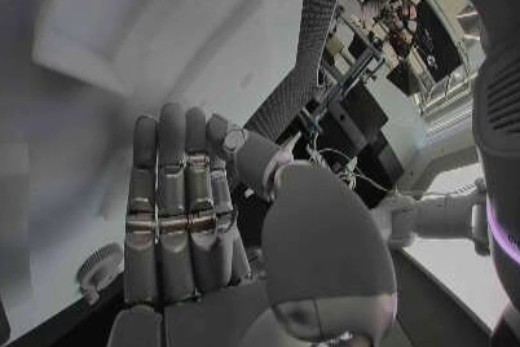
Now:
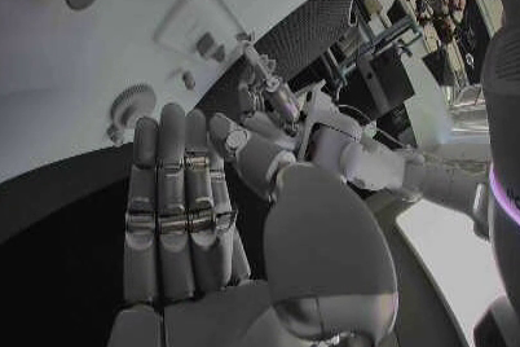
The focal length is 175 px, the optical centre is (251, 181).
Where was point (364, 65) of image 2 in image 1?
[335, 108]
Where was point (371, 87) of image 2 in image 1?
[346, 127]
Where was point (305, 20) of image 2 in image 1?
[274, 104]
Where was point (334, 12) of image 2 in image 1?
[302, 82]
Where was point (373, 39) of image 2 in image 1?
[340, 79]
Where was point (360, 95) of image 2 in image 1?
[336, 136]
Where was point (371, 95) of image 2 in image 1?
[347, 134]
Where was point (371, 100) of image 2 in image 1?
[348, 139]
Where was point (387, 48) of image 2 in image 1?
[355, 84]
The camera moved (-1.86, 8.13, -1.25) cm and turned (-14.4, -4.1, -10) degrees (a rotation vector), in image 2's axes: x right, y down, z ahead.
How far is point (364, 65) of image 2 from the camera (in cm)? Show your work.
In image 1: (335, 108)
Lens distortion: too large to triangulate
Estimated depth ≈ 93.0 cm
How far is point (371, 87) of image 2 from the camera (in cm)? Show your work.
In image 1: (346, 127)
Lens distortion: too large to triangulate
Estimated depth ≈ 94.6 cm
